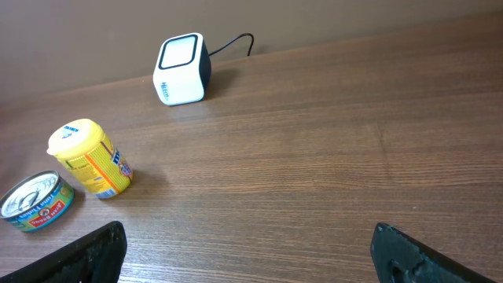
Align with the can at (35, 201): left or right? Answer: left
Is the yellow canister on the gripper's right or left side? Answer: left
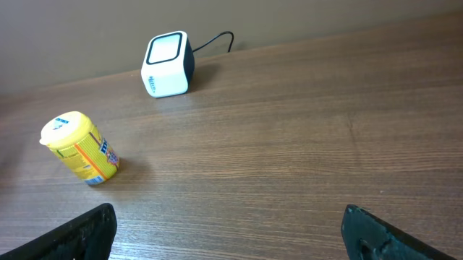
Align with the yellow canister: left or right? Answer: left
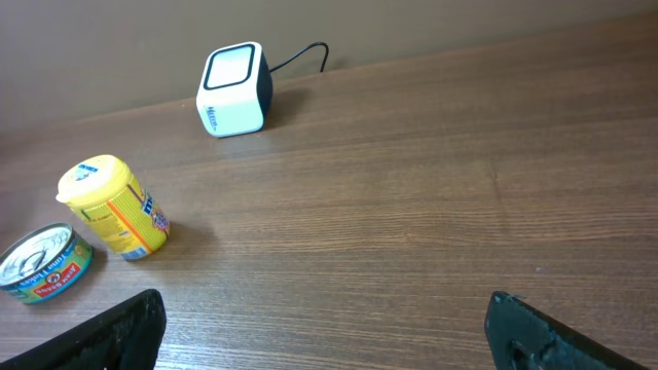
Align with the yellow canister: left or right? Answer: left
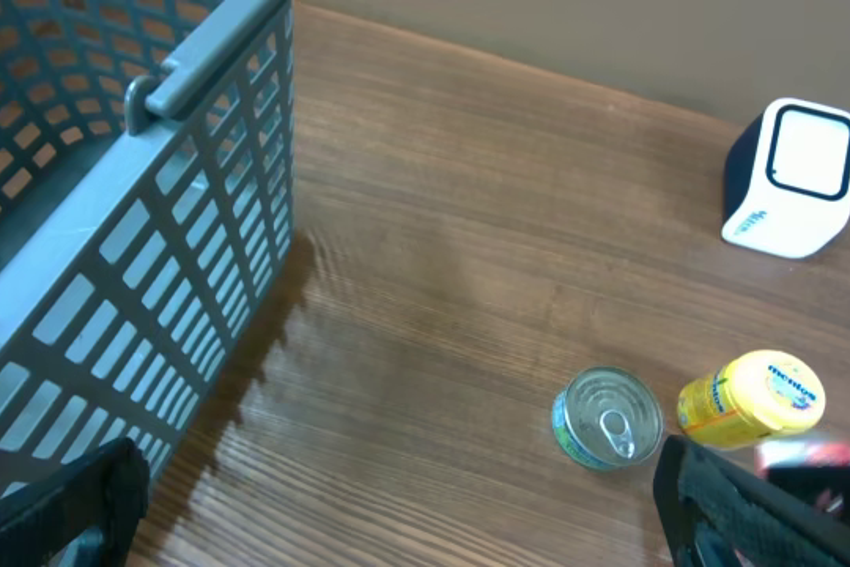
Align with the can at (606, 410): left or right? Answer: right
